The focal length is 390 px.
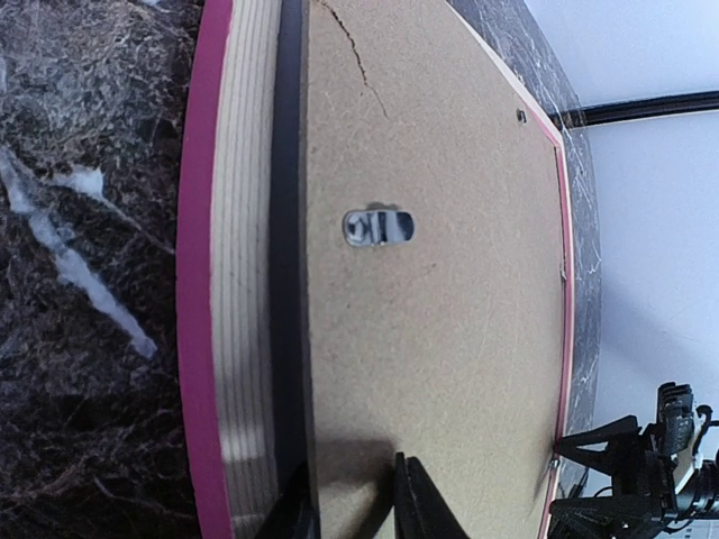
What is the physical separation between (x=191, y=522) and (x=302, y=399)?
48 millimetres

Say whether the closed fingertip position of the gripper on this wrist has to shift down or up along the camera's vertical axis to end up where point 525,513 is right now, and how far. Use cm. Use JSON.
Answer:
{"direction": "down", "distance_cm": 13.2}

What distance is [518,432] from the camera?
7.89 inches

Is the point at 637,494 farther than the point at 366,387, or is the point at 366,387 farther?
the point at 637,494

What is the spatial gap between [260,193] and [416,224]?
5.5cm

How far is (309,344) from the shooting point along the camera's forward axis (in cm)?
8.5

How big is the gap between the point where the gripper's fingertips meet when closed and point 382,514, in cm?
2.0

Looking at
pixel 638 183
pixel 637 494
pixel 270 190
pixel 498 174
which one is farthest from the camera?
pixel 638 183

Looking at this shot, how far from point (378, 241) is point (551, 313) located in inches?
7.93

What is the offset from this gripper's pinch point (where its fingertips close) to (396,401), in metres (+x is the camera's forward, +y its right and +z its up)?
(0.015, 0.011, 0.016)

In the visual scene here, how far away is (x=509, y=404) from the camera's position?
7.33 inches

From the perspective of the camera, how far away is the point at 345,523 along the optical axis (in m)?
0.085

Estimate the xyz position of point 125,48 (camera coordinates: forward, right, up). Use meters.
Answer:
(0.072, -0.055, 0.054)

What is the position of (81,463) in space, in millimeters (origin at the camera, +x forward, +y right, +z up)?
(64, -59, -43)

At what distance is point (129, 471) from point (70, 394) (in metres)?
0.023

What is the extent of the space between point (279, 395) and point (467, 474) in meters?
0.113

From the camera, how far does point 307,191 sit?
0.088m

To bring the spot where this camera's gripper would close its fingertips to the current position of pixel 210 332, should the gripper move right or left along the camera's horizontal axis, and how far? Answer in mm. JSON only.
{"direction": "left", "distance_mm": 31}

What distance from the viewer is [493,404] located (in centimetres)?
16.9

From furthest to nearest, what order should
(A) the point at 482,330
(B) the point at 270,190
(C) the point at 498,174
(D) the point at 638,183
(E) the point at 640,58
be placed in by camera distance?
(D) the point at 638,183 → (E) the point at 640,58 → (C) the point at 498,174 → (A) the point at 482,330 → (B) the point at 270,190

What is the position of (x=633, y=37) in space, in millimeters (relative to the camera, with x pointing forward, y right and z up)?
(417, 450, 370)

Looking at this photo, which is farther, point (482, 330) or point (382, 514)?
point (482, 330)

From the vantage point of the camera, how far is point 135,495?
71 millimetres

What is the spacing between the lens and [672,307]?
555 mm

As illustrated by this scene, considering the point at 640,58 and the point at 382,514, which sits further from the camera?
the point at 640,58

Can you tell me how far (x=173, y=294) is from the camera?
84 millimetres

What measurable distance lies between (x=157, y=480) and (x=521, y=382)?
19.1 cm
